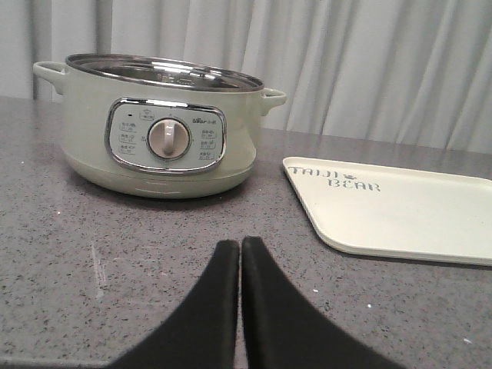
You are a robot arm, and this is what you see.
Along the tool axis, the tray at [366, 209] sits beyond the tool tip by 319 millimetres.
With the gripper as reference, the tray at [366, 209] sits to the right.
